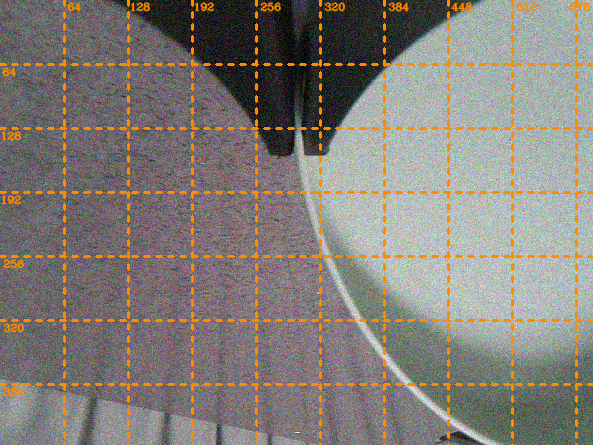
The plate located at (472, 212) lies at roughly 15 cm from the camera.
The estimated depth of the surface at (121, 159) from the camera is 38 cm.
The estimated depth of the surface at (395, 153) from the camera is 14 cm.
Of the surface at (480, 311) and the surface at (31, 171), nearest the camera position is the surface at (480, 311).
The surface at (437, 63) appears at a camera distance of 14 cm.
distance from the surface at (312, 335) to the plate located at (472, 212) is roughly 52 cm
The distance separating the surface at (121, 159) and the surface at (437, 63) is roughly 30 cm.
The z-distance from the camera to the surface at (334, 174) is 14 cm.
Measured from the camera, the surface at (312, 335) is 65 cm away.
